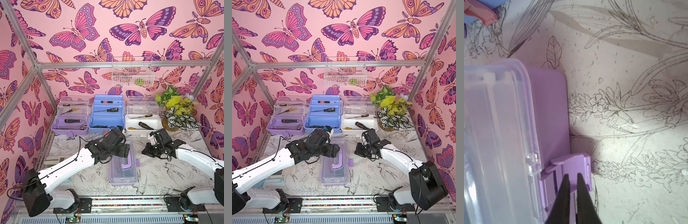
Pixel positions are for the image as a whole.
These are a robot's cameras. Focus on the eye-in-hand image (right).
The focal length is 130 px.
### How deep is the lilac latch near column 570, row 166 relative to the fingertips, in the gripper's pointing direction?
1.7 in

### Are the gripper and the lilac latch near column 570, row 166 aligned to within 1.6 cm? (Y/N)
N

